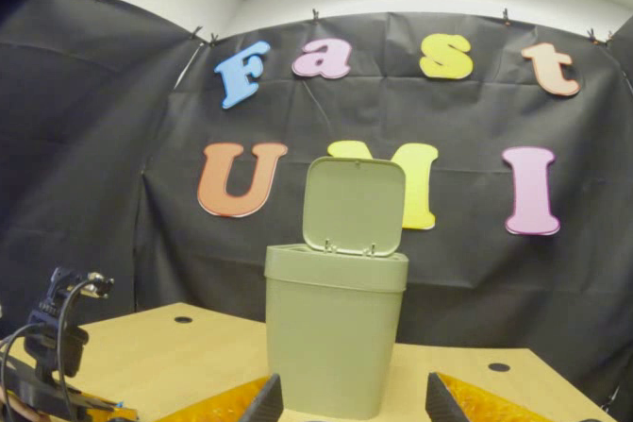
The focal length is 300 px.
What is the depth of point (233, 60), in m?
0.966
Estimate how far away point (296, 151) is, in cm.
94.0
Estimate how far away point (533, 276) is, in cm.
77.0
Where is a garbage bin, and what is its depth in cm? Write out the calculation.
Pixel: (335, 333)
Opposite edges: (266, 279), (403, 294)
Size in pixels = sqrt((403 - 266)**2 + (294 - 279)**2) = 138 px
Actual size ~ 18.9 cm
Depth = focal length * actual size / size in pixels = 300 * 18.9 / 138 = 41.1 cm
